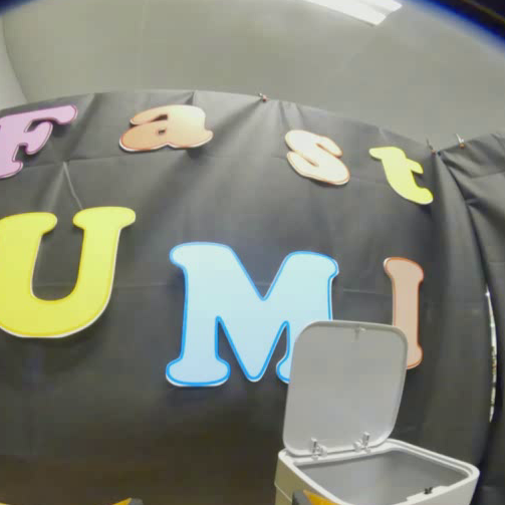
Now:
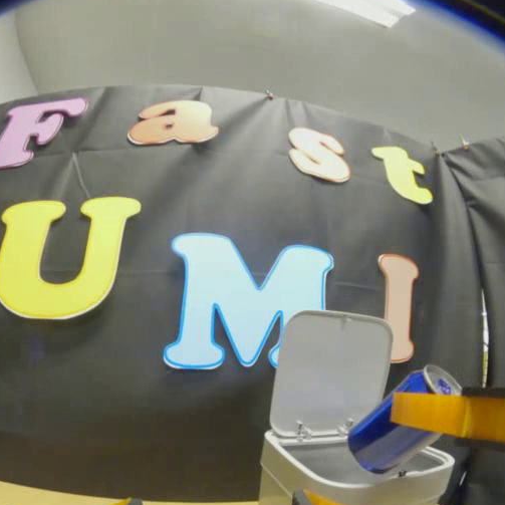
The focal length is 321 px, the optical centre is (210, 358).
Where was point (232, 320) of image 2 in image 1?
[236, 333]
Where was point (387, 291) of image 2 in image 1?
[393, 296]
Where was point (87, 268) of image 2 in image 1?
[82, 282]
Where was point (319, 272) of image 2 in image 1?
[324, 279]
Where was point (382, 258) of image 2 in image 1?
[386, 262]
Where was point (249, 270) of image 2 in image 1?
[252, 279]
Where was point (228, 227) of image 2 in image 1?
[228, 235]
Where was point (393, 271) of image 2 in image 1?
[398, 275]
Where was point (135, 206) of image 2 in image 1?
[129, 215]
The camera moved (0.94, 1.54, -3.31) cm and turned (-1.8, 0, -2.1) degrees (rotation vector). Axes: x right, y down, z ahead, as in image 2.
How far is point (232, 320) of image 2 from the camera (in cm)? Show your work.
Match in image 1: (236, 333)
Lens distortion: too large to triangulate
Depth by eye ≈ 71.6 cm
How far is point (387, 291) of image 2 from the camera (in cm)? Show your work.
Match in image 1: (393, 296)
Lens distortion: too large to triangulate
Depth by eye ≈ 79.4 cm
